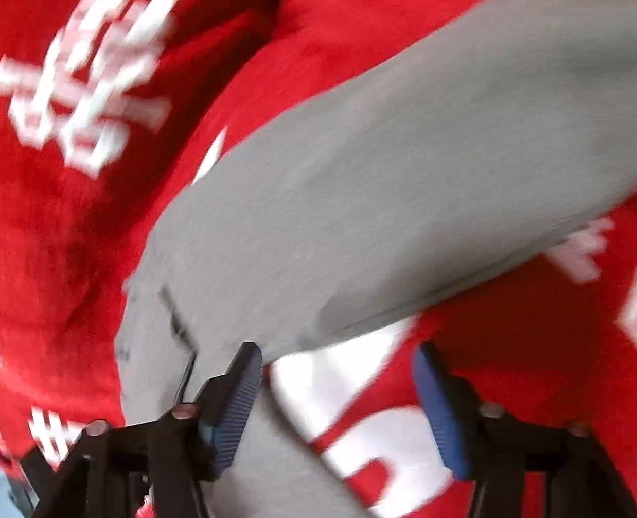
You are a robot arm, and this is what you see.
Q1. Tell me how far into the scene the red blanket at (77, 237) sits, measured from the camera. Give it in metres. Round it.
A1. 0.26 metres

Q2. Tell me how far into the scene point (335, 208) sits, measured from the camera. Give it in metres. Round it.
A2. 0.15 metres

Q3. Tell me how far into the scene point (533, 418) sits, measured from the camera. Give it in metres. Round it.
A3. 0.09 metres

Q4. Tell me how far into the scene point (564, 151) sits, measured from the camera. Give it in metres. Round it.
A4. 0.09 metres

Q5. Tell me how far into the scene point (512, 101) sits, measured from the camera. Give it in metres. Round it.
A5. 0.10 metres

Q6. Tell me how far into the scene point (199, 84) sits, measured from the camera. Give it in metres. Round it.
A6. 0.22 metres

